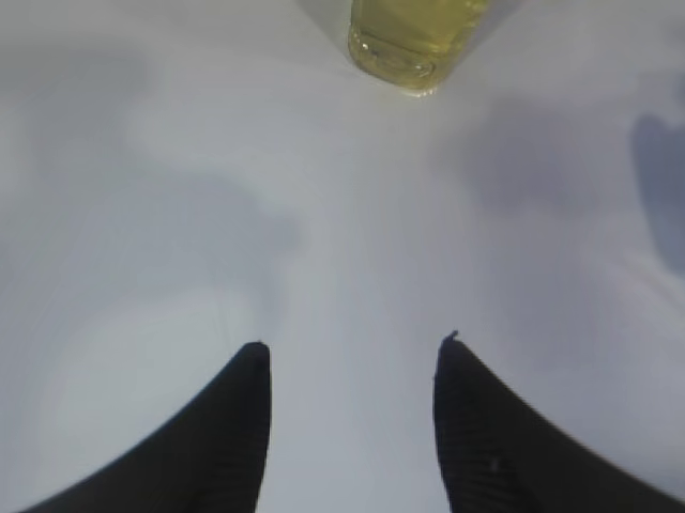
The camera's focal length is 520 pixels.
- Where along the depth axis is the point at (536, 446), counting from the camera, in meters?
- approximately 0.077m
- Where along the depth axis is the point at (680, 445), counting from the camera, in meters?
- approximately 0.299m
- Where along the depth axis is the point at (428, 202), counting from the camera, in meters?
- approximately 0.302m
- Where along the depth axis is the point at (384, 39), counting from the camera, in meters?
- approximately 0.280m
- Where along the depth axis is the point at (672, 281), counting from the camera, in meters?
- approximately 0.304m
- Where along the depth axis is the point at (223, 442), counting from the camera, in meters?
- approximately 0.080m
